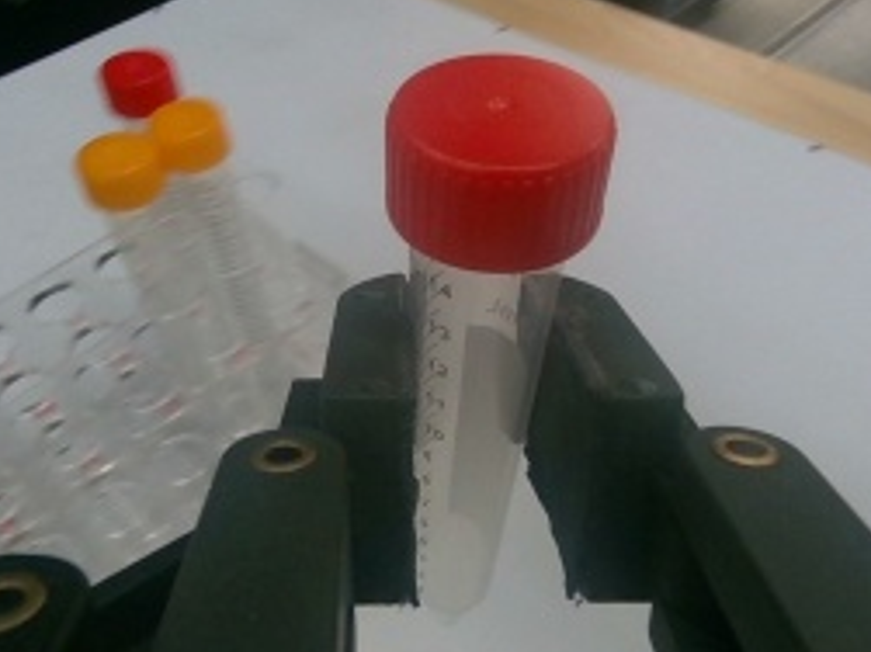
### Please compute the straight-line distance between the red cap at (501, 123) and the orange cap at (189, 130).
16 cm

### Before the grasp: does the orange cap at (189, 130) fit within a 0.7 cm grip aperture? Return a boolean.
false

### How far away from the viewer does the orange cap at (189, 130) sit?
20 cm

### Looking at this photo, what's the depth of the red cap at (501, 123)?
6 cm

